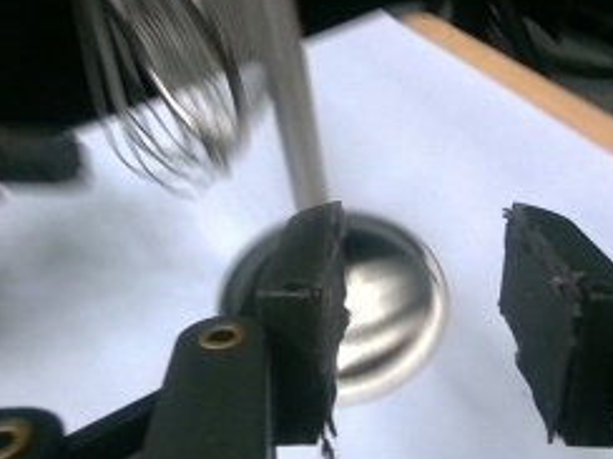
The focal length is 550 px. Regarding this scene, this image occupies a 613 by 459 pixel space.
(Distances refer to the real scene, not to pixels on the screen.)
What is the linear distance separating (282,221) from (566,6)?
129.6cm

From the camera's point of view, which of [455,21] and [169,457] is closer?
[169,457]

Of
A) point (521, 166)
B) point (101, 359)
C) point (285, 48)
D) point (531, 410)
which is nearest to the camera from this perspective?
point (285, 48)

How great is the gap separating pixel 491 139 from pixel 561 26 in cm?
117.5

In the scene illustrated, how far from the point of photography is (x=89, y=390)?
0.343 m

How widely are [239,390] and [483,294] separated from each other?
30.6cm

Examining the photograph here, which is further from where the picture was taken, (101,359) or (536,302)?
(101,359)

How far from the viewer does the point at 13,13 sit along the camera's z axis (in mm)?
1126

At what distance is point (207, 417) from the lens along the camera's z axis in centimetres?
5.8

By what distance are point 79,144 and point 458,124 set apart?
29.4cm

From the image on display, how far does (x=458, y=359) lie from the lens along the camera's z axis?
315mm

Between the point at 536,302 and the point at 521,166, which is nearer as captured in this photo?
the point at 536,302

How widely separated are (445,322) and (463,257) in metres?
0.054

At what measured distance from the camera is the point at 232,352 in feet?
0.227

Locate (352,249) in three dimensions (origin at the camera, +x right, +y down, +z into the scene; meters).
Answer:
(0.033, 0.014, 0.378)

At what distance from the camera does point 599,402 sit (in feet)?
0.239

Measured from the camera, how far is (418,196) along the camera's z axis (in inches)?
16.06

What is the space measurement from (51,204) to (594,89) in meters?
1.458

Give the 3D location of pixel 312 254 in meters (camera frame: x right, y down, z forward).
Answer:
(0.001, 0.004, 0.086)

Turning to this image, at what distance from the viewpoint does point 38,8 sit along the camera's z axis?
44.83 inches

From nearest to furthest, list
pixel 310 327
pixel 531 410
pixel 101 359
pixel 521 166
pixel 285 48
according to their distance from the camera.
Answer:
pixel 310 327 < pixel 285 48 < pixel 531 410 < pixel 101 359 < pixel 521 166

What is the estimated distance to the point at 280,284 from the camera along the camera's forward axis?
77 millimetres

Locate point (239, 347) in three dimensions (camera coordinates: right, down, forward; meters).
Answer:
(-0.008, 0.015, 0.070)
